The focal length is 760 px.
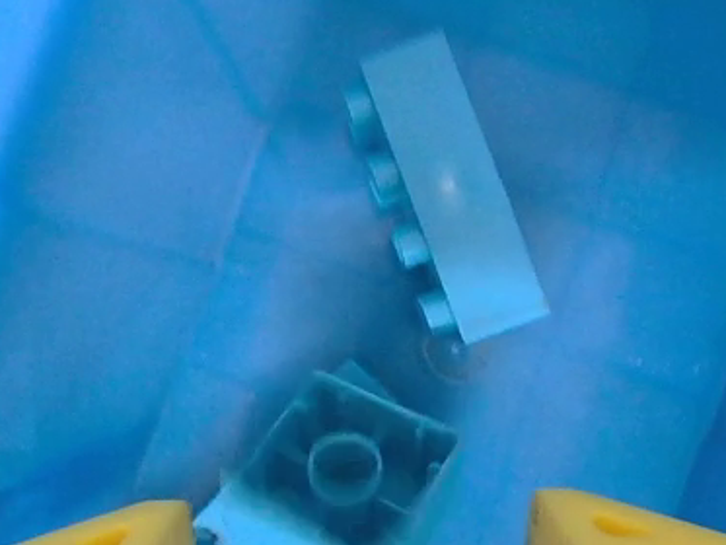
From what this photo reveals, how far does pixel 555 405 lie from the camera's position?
18.5cm

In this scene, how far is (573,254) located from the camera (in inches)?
7.36

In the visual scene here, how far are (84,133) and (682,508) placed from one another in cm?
15.8

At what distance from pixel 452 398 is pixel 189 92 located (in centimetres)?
9.9

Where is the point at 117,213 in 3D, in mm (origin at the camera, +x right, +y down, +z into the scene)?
(-37, -9, 114)

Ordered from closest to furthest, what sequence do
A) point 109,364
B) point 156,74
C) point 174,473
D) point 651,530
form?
point 651,530, point 156,74, point 109,364, point 174,473

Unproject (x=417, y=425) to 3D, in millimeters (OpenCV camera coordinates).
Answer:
(11, 32, 162)

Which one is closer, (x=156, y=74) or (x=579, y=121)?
(x=156, y=74)

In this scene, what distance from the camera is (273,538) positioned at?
0.506ft

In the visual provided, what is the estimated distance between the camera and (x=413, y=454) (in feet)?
0.533

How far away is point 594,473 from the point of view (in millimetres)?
184

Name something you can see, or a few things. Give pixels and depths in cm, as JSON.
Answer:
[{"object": "light blue brick", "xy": [331, 505], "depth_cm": 15.4}]

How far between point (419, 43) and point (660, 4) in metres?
0.073

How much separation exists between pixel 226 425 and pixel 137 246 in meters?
0.072

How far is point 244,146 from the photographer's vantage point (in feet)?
0.561

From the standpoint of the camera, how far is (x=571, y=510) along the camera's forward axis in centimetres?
8.4

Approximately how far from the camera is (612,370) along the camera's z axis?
0.608ft

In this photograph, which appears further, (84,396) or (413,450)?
(413,450)
